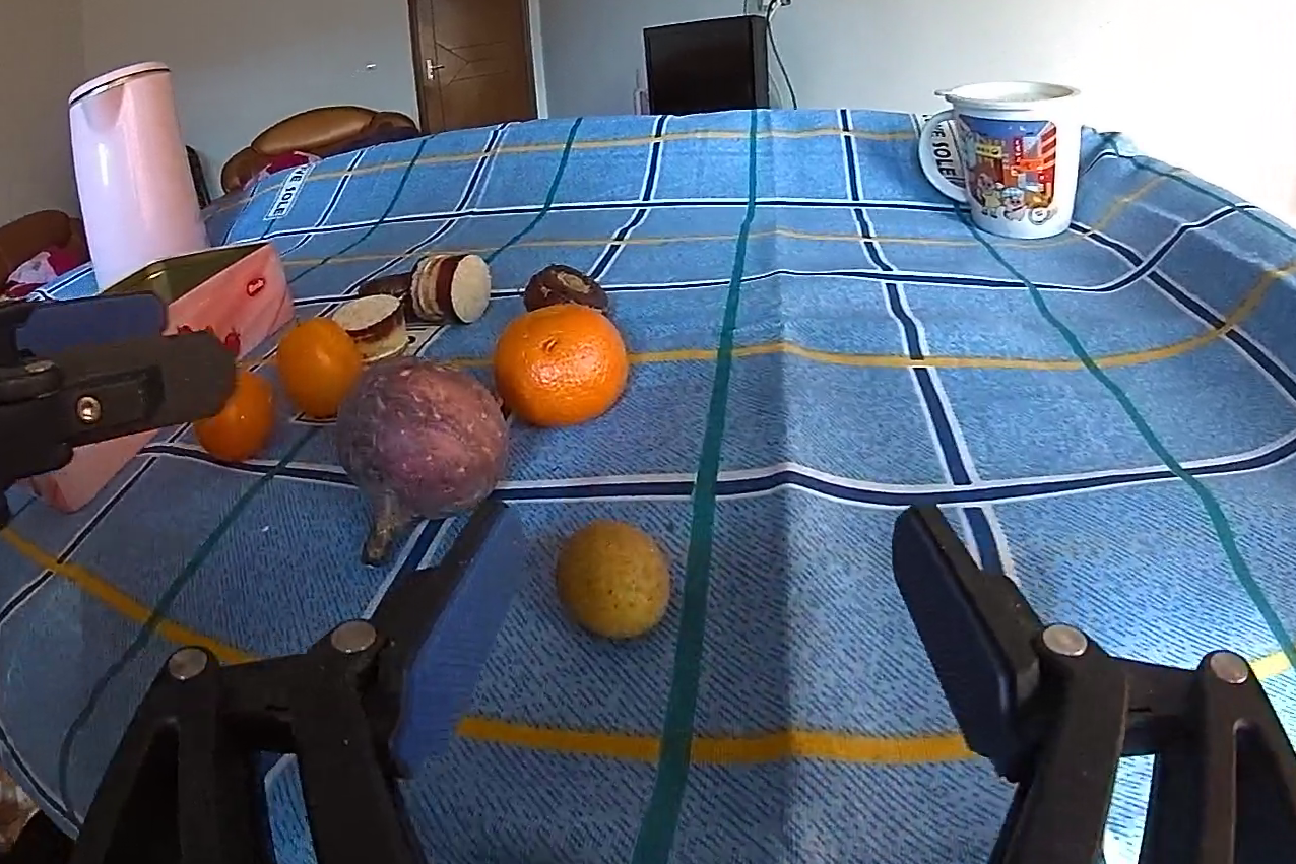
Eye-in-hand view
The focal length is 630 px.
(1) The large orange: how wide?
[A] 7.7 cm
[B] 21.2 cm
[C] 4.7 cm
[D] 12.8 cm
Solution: C
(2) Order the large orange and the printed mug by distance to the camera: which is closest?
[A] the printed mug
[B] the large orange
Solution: B
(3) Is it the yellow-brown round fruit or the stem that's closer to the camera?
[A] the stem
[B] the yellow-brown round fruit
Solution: B
